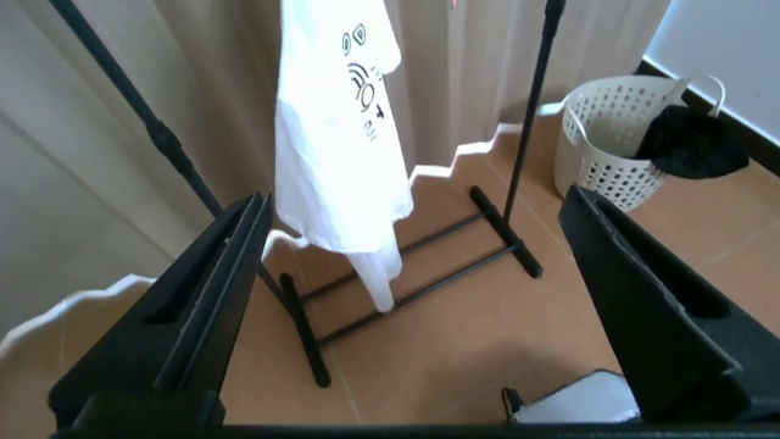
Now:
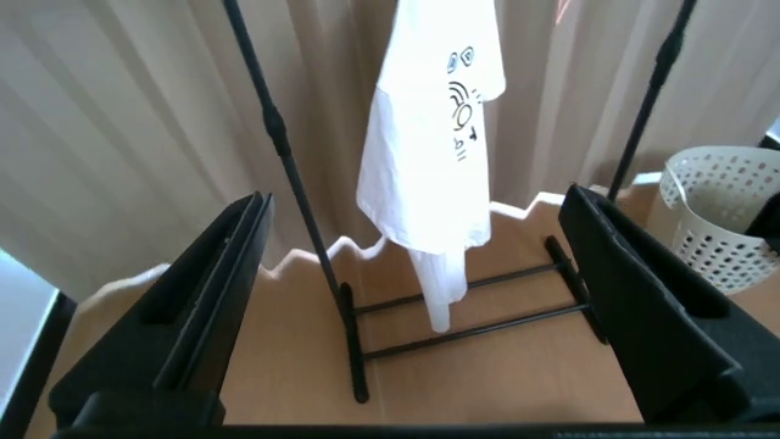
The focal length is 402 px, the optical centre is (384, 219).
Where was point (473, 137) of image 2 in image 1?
[380, 115]
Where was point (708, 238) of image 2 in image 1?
[608, 167]
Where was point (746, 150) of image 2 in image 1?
[628, 79]
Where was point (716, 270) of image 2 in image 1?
[616, 193]
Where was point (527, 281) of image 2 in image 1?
[458, 234]
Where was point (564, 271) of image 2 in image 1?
[491, 217]
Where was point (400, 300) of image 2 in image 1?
[340, 279]
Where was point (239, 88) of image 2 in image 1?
[114, 93]
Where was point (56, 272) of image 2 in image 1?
out of view
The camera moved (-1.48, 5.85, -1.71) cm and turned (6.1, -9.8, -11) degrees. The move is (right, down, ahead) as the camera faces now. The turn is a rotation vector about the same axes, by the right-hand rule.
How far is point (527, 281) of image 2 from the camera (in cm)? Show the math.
In image 1: (458, 234)
Lens distortion: small
Corrected for the turn = (458, 234) rotated by (-6.1, 9.8, 11) degrees = (524, 300)
Parallax in y = 300 − 281 = 19 px
Pixels from centre = 300 − 219 = 81 px
Depth = (focal length × move down − pixels from centre × move ahead) / parallax = (402 × 5.85 − 81 × (-1.71)) / 19 = (2351.7 − (-138.51)) / 19 = 2490.21 / 19 = 131.1 cm
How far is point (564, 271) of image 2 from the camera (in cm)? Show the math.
In image 1: (491, 217)
Lens distortion: small
Corrected for the turn = (491, 217) rotated by (-6.1, 9.8, 11) degrees = (564, 290)
Parallax in y = 290 − 271 = 19 px
Pixels from centre = 290 − 219 = 71 px
Depth = (focal length × move down − pixels from centre × move ahead) / parallax = (402 × 5.85 − 71 × (-1.71)) / 19 = (2351.7 − (-121.41)) / 19 = 2473.11 / 19 = 130.2 cm
